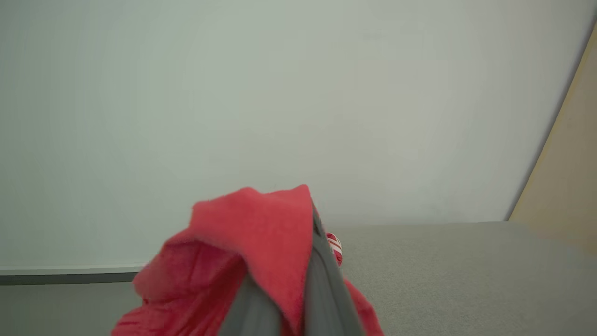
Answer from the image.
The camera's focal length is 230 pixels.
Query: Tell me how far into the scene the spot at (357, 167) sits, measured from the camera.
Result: It's about 30.1 inches away.
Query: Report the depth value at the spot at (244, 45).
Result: It's 22.4 inches away.
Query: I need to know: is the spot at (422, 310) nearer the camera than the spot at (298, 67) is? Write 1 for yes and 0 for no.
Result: 1
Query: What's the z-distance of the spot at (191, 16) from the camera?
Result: 20.6 inches or so.
